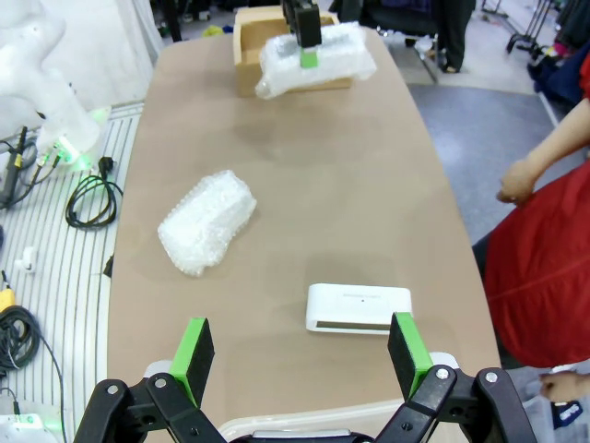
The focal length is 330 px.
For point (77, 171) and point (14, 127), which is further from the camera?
point (14, 127)

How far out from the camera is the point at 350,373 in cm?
42.9

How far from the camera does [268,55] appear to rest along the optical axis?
0.431m

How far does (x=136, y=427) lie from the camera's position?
0.086 m

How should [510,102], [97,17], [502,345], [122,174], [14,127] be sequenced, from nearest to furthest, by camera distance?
1. [502,345]
2. [122,174]
3. [97,17]
4. [14,127]
5. [510,102]

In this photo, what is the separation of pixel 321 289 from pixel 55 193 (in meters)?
0.760

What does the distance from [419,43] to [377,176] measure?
2.488 metres

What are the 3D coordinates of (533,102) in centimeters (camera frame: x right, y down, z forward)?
(195.5, -103.5, 214.0)

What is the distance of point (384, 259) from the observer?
50.6cm

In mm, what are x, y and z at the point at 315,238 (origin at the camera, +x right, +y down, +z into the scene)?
(31, 15, 524)

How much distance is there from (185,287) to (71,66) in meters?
1.822

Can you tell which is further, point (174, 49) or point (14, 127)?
point (14, 127)

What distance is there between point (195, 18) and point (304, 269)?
2.710 m

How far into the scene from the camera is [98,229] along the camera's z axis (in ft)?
2.241

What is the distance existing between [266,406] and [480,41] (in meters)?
3.468

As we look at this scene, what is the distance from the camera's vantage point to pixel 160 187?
1.877 feet

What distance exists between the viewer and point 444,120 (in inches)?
77.60

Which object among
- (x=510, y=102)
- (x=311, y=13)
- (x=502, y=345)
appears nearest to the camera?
(x=311, y=13)

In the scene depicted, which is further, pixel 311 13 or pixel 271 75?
pixel 271 75

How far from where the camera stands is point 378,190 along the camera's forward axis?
22.23 inches

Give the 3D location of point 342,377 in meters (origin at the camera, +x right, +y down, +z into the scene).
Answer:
(0.064, 0.203, 0.427)

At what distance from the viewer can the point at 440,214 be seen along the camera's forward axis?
0.543m

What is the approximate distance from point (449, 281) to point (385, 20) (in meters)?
2.093
